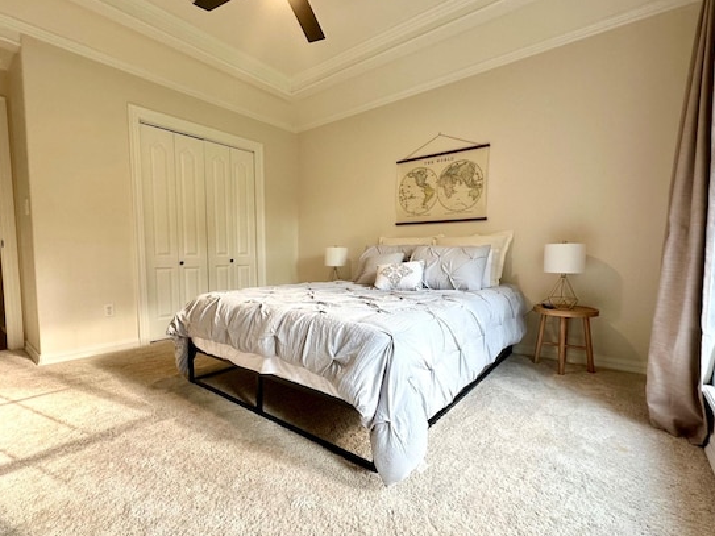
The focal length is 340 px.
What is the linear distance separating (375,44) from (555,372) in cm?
337

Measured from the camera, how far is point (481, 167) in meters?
3.37

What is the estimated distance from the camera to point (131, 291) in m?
3.33

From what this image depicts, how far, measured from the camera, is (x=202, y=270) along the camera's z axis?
156 inches

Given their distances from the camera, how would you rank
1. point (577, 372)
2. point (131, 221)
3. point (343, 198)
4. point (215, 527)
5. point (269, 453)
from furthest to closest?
point (343, 198)
point (131, 221)
point (577, 372)
point (269, 453)
point (215, 527)

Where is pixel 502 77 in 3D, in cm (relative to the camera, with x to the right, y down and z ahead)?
(134, -176, 323)

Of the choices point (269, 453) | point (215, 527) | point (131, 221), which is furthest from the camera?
point (131, 221)

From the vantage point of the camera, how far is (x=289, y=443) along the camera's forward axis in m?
1.65

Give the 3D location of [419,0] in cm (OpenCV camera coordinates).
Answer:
(51, -219, 288)

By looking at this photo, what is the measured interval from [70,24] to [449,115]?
11.1 ft

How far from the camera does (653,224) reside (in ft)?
8.52

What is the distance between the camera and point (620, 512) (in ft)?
4.02

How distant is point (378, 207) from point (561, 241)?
6.47 ft

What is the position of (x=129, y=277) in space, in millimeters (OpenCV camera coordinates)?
(-2238, 95, 3316)

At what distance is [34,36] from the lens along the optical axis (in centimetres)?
272

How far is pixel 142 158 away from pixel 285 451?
322 centimetres

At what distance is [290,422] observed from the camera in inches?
73.2

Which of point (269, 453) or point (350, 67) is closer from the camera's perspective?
point (269, 453)

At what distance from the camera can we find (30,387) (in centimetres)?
231

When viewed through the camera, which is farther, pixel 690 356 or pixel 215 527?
pixel 690 356

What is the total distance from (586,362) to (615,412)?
952mm

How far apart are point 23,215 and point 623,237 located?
5062 mm

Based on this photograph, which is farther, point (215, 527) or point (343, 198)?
point (343, 198)
